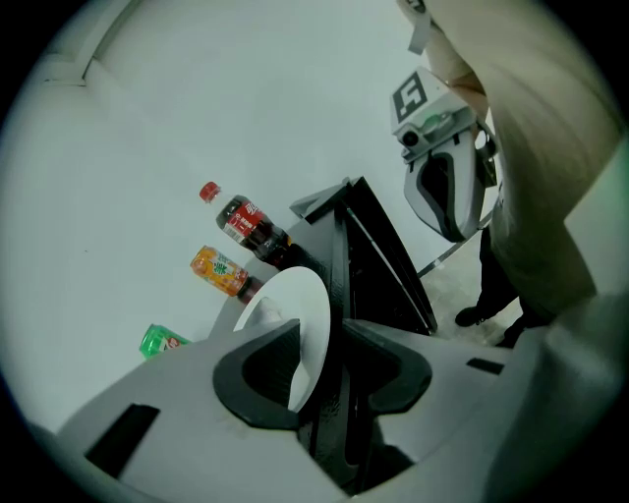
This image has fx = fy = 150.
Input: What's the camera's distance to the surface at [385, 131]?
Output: 48.0 cm
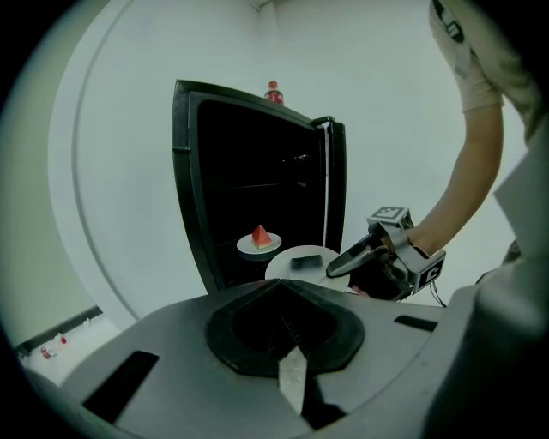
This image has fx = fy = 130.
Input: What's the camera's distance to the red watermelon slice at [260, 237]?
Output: 39.0 cm
